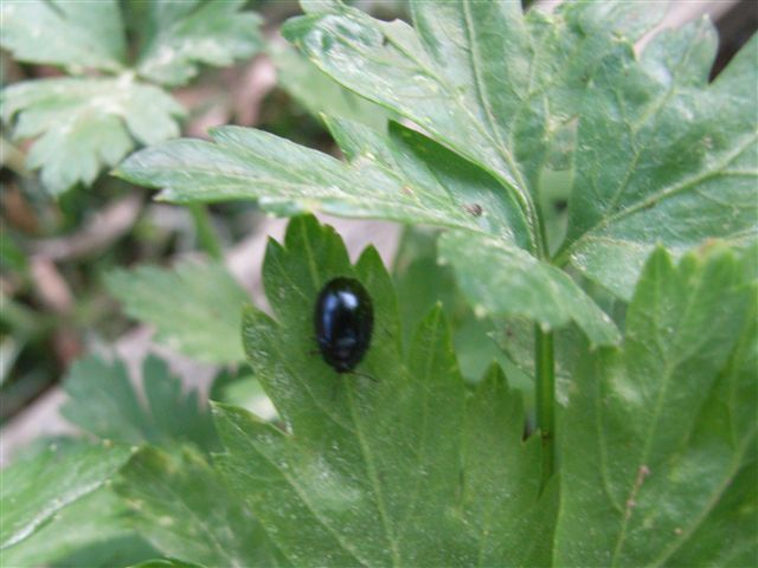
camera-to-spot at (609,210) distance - 0.10 metres.
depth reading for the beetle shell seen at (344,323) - 0.09 metres.
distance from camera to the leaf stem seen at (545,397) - 0.10 metres.
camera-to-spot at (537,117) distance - 0.10 metres.
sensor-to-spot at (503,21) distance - 0.11 metres.
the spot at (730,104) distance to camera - 0.10 metres.
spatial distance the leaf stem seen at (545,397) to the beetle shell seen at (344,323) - 0.02 metres.
